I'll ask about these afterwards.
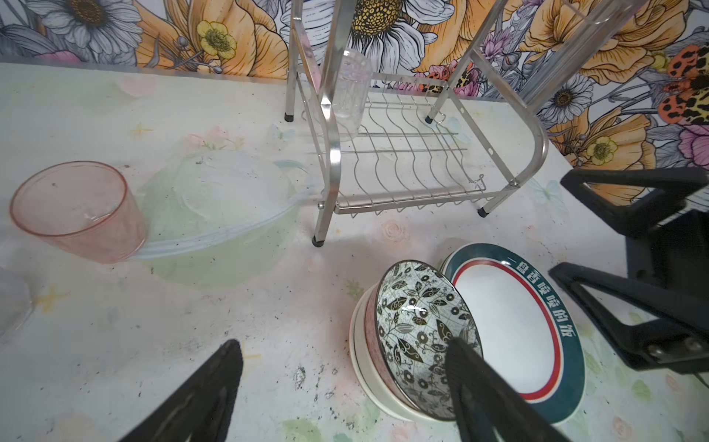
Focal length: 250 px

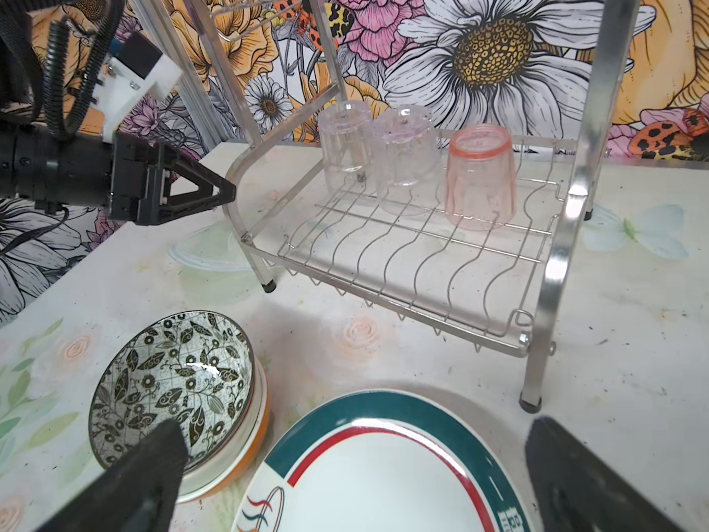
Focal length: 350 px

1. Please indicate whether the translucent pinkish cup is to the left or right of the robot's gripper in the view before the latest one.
left
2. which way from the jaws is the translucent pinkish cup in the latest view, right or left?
right
